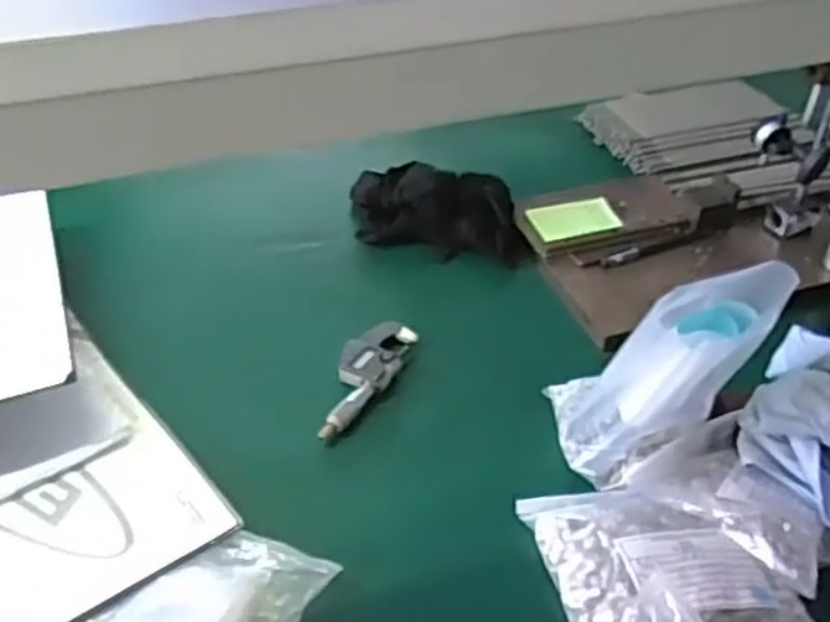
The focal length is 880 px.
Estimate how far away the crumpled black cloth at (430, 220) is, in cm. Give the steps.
Endpoints: (351, 212), (530, 245)
Actual size ≈ 20.8 cm
Size in pixels = √((530 - 351)² + (245 - 212)²) = 182 px
Distance from the camera = focal length · actual size / size in pixels = 880 · 20.8 / 182 = 100.6 cm
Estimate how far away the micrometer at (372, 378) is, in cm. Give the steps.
Endpoints: (405, 325), (319, 438)
Actual size ≈ 13.2 cm
Size in pixels = √((405 - 319)² + (438 - 325)²) = 142 px
Distance from the camera = focal length · actual size / size in pixels = 880 · 13.2 / 142 = 81.8 cm
